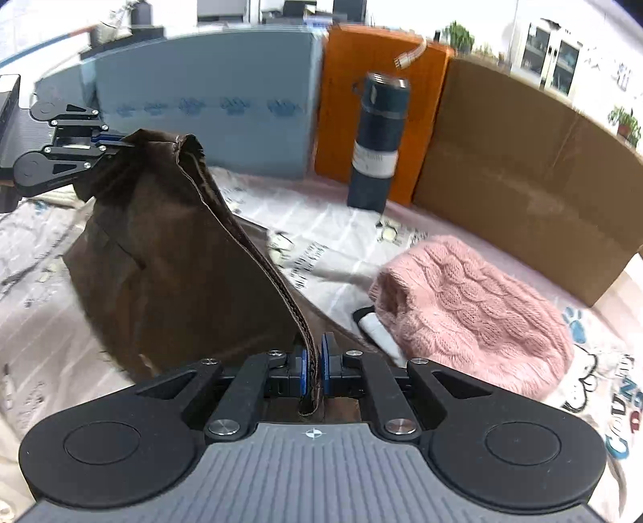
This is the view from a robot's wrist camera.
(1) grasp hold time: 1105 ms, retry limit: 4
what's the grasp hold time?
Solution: 1105 ms
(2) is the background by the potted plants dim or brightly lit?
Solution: brightly lit
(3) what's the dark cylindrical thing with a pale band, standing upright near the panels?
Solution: a flask or bottle
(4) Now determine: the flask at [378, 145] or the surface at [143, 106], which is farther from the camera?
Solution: the surface at [143, 106]
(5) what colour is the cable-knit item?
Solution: pink
